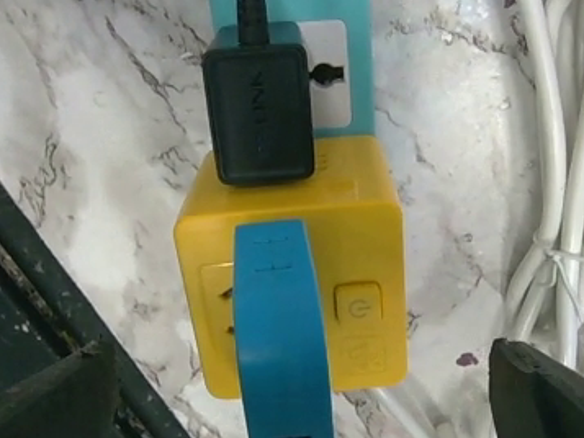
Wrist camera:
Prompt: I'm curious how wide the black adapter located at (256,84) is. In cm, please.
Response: 2.6

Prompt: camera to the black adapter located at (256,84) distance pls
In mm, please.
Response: 157

